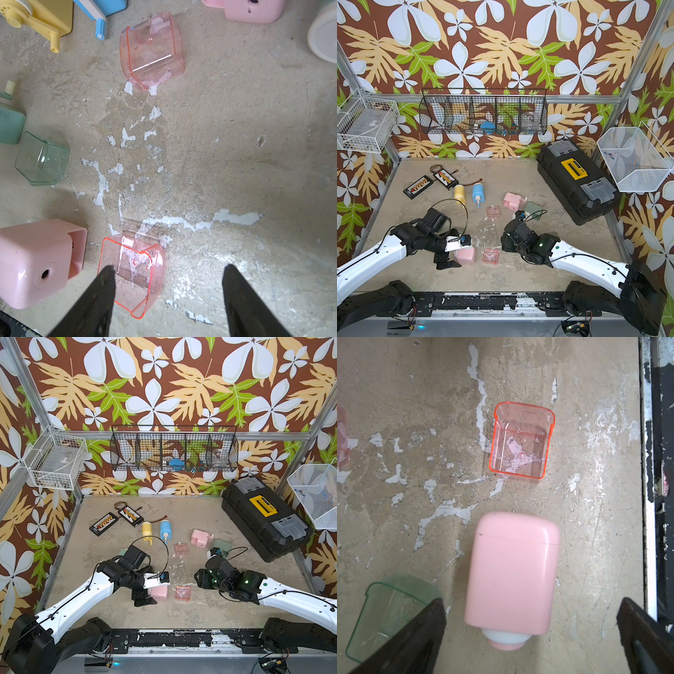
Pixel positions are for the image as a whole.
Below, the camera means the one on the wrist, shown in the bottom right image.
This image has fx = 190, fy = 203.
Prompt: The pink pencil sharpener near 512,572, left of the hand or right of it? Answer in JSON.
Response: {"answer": "left"}

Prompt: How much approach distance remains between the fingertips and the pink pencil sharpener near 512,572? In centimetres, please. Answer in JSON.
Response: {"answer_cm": 1.8}

